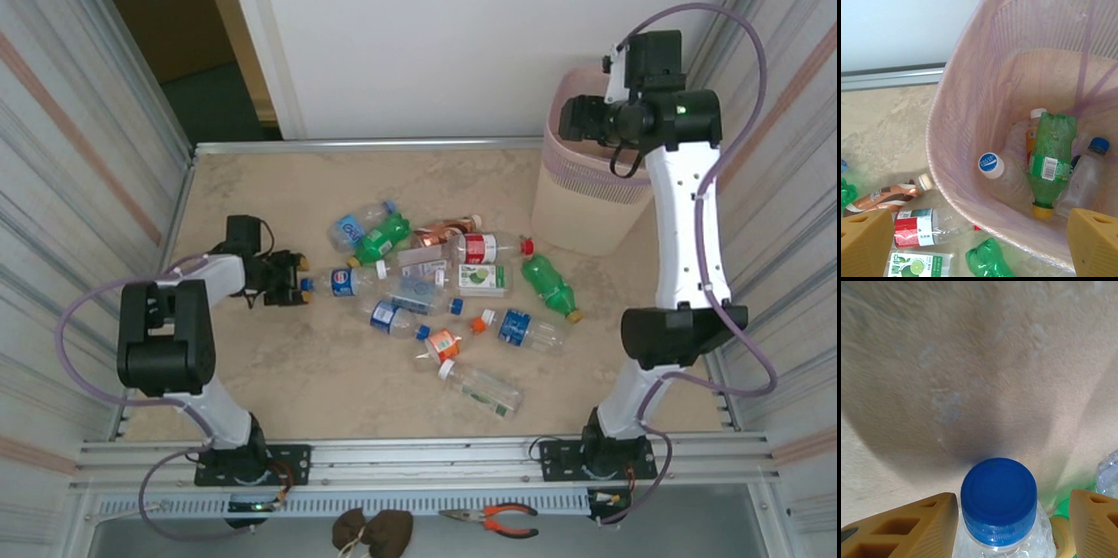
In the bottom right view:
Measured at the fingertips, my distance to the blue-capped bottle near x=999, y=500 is 15 mm.
